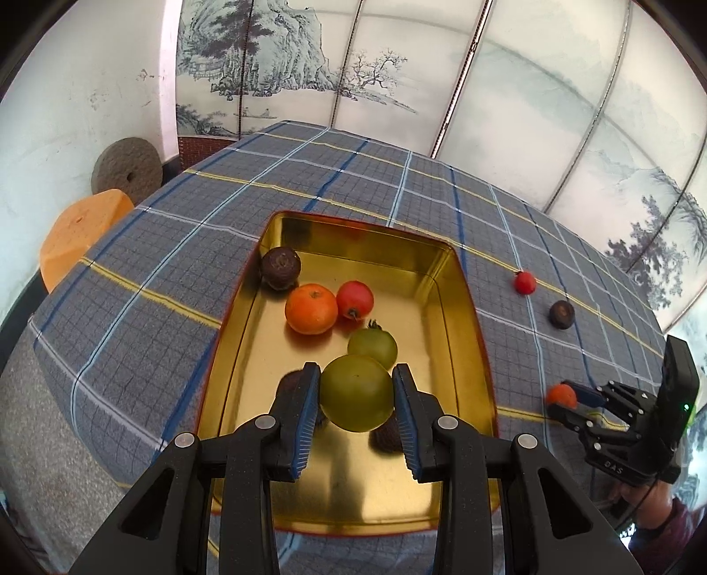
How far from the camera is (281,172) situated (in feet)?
1.24

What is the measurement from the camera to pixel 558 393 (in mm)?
200

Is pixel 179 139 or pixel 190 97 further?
pixel 179 139

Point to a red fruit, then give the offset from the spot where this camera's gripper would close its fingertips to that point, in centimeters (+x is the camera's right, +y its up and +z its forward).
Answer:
(355, 300), offset (0.1, 3.4, 8.5)

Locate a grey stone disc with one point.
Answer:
[125, 166]

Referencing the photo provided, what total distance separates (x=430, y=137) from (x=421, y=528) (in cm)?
102.8

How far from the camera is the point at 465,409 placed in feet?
0.61

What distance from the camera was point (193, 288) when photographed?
0.22 m

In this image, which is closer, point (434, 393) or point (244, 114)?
point (434, 393)

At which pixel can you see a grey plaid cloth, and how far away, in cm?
[145, 248], 23.4 cm

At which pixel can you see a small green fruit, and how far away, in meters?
[374,347], 0.185 meters

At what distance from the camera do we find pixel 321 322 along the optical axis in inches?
7.79

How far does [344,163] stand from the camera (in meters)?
0.44

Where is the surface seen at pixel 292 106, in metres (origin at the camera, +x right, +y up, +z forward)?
(-0.281, 0.875, 0.984)

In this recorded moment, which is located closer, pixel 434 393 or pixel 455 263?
pixel 434 393

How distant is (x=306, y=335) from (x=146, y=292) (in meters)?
0.16

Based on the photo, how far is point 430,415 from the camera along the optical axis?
0.08 metres

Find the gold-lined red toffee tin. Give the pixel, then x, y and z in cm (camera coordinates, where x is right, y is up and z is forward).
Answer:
[436,317], at (7.9, -1.7, 25.3)

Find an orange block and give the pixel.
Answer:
[79,235]

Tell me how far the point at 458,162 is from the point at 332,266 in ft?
2.72

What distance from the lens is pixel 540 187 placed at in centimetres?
78.1

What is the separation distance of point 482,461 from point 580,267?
0.61 metres

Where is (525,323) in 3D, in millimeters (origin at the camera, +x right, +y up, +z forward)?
(205, -29, 281)
